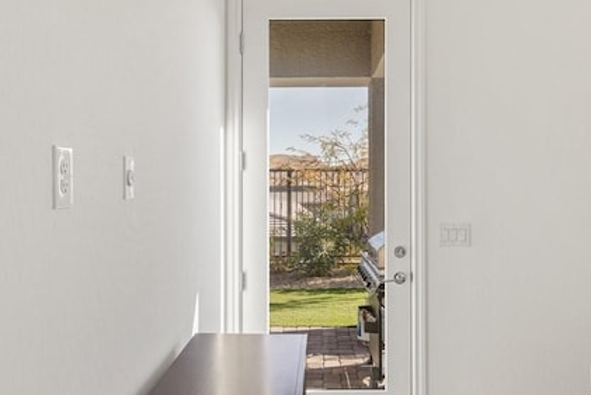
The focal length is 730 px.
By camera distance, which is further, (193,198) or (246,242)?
(246,242)

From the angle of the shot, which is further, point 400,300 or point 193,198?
point 400,300

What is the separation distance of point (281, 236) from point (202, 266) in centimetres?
77

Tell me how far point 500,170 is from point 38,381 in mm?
2616

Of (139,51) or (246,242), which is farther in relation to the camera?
(246,242)

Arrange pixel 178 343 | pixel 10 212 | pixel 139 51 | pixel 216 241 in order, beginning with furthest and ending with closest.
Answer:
pixel 216 241 > pixel 178 343 > pixel 139 51 > pixel 10 212

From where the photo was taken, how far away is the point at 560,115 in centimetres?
331

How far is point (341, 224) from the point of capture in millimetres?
3416

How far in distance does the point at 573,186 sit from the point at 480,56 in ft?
2.43

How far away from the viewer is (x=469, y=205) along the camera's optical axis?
3.35 metres

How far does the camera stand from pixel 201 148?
107 inches

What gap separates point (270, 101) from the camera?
3.42 metres

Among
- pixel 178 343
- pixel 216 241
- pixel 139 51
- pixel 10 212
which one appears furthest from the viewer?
pixel 216 241

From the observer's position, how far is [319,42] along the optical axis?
3382mm

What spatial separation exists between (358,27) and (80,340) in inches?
94.4

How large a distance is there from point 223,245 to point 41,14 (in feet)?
7.58

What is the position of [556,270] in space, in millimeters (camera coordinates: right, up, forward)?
(1218, -341, 3345)

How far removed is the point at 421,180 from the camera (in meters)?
3.33

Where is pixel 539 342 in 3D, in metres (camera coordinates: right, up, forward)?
(1.14, -0.67, 3.36)

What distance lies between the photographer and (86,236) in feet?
4.42

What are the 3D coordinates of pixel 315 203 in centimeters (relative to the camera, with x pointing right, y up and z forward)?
(9, -3, 343)

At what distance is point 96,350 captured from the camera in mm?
1412

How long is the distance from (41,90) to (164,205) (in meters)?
0.96
